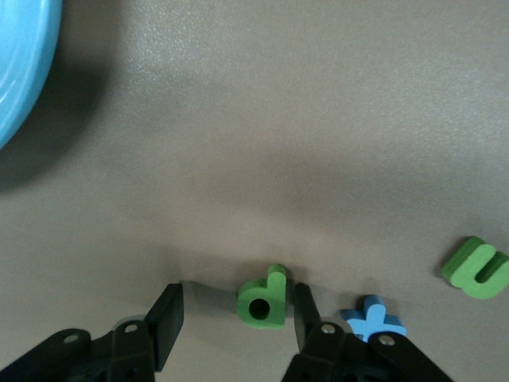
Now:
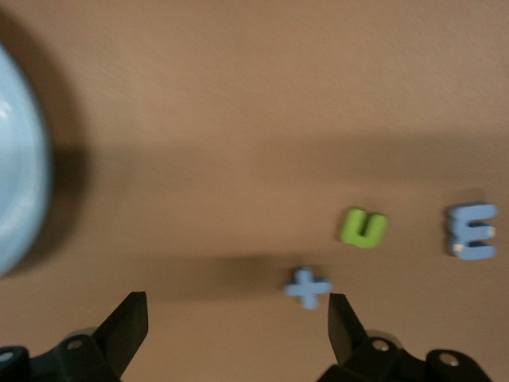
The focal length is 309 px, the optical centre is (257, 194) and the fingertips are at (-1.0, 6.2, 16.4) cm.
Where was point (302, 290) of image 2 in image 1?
[364, 327]
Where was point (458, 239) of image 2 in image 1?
out of view
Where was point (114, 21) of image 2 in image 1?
out of view
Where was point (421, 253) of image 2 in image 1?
out of view
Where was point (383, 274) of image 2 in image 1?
[476, 335]
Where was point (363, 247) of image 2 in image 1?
[470, 294]
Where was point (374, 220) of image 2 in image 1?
[504, 266]
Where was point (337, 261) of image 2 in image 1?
[423, 302]
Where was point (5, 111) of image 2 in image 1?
out of view
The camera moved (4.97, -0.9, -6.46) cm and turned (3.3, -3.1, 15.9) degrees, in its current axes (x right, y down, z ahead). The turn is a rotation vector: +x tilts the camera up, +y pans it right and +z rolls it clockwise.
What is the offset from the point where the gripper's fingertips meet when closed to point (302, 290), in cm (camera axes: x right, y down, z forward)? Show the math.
Same point in image 1: (364, 327)
Lens distortion: small
With the camera's turn undone = (364, 327) rotated by (-3.3, 3.1, -15.9) degrees = (423, 313)
Parallax in x = 423 - 302 = 121 px
Pixels from centre = 423 - 257 = 166 px
Depth = (focal length × move right - pixels from centre × move ahead) / parallax = (309 × 4.97 - 166 × (-6.46)) / 121 = (1535.73 - (-1072.36)) / 121 = 2608.09 / 121 = 21.6 cm
Right of the camera = (x - centre x) × depth / focal length = (302 - 257) × 21.6 / 309 = 3.1 cm
Down from the camera = (y - centre y) × depth / focal length = (290 - 194) × 21.6 / 309 = 6.7 cm
Offset = (right, down, depth) - fingertips = (3.1, 6.7, 21.6) - (-1.0, 6.2, 16.4) = (4.1, 0.5, 5.2) cm
Between the fingers? no
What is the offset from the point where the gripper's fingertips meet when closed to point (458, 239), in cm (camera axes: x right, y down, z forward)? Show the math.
Same point in image 1: out of view, so can't triangulate
Estimated depth ≈ 19.5 cm
Right of the camera ≈ 12.9 cm
Down from the camera ≈ 2.9 cm
Offset = (right, down, depth) - fingertips = (12.9, 2.9, 19.5) - (-1.0, 6.2, 16.4) = (13.9, -3.3, 3.1) cm
Between the fingers? no
